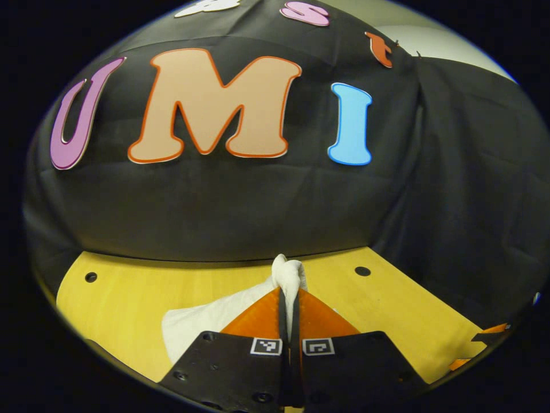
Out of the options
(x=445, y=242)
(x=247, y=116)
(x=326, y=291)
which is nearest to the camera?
(x=247, y=116)

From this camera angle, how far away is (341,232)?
0.545 meters

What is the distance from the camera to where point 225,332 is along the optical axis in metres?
0.074

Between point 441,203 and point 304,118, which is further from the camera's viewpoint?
point 441,203

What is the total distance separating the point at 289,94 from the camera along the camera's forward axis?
0.339m

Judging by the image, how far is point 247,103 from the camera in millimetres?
313

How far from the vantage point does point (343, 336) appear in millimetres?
61

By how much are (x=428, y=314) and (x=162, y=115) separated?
78.1cm

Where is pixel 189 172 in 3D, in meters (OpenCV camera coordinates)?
(-0.172, -0.076, 0.337)

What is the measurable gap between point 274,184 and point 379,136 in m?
0.389

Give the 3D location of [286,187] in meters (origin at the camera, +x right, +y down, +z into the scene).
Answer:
(0.025, -0.050, 0.419)

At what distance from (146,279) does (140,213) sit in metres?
0.205

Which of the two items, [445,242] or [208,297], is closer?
[208,297]

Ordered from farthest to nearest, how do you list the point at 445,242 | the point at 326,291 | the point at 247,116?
the point at 445,242, the point at 326,291, the point at 247,116

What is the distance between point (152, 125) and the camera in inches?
10.35

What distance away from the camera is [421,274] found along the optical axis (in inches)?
24.18

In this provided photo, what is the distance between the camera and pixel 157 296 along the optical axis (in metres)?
0.318

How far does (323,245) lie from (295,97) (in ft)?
1.555

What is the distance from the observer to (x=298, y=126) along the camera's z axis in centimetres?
37.7

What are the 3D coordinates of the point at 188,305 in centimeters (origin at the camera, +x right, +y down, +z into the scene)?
(-19.6, 24.1, 31.5)

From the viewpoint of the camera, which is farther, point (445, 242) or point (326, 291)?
point (445, 242)

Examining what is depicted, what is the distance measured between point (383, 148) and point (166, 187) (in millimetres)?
624

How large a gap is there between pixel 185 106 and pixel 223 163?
15.8 cm
